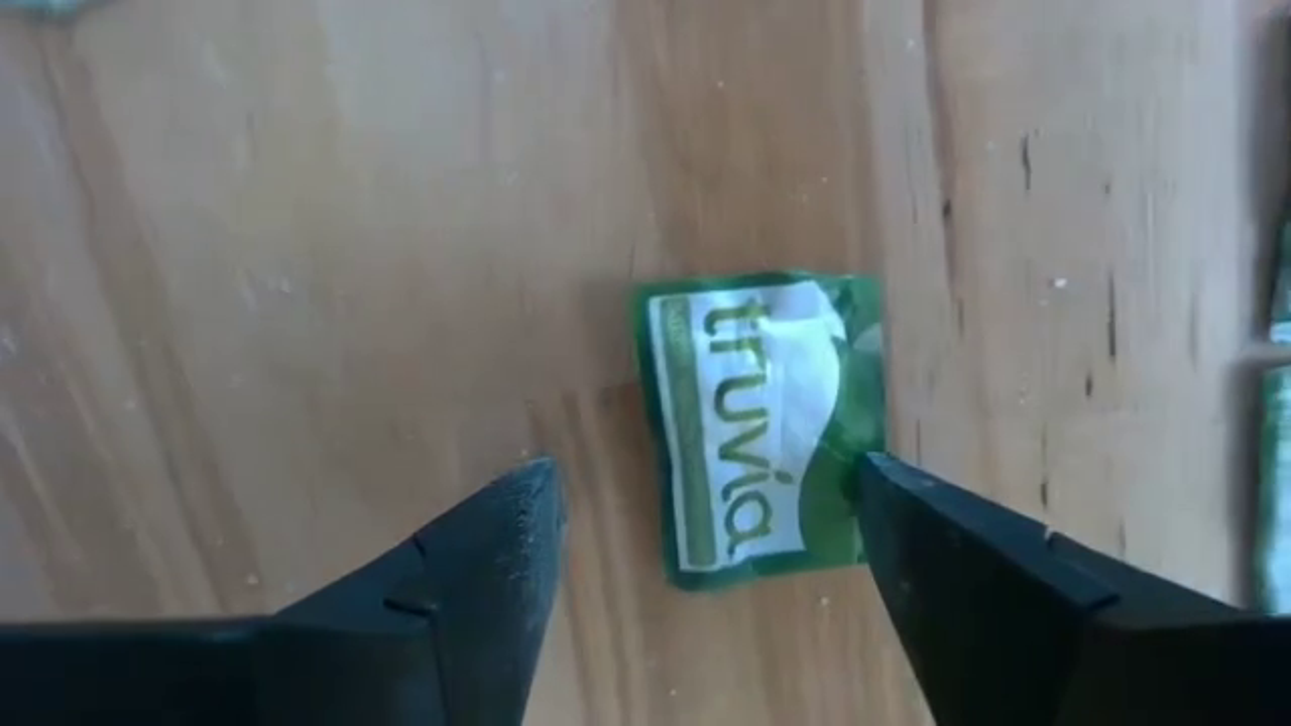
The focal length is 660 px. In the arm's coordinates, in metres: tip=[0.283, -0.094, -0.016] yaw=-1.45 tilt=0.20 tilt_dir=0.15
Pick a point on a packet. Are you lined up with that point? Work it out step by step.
Packet: pixel (761, 426)
Where the gripper would land: (720, 476)
Offset right in the image ≈ 0.005 m
Offset up in the image ≈ 0.010 m
Image right, in the arm's axes = (cos(yaw), sin(yaw)) = (cos(-1.45), sin(-1.45)) = (0.121, -0.993)
Image up, in the arm's axes = (-sin(yaw), cos(yaw)) = (0.993, 0.121)
Move = offset right × image right + offset up × image up = 0.005 × (0.121, -0.993) + 0.010 × (0.993, 0.121) = (0.011, -0.004) m
Goal = tip + move = (0.283, -0.094) + (0.011, -0.004) = (0.294, -0.098) m
Distance to move = √(0.011² + (-0.004)²) = 0.012 m
Lined up (within 0.02 m)? 0.012 < 0.02, so yes
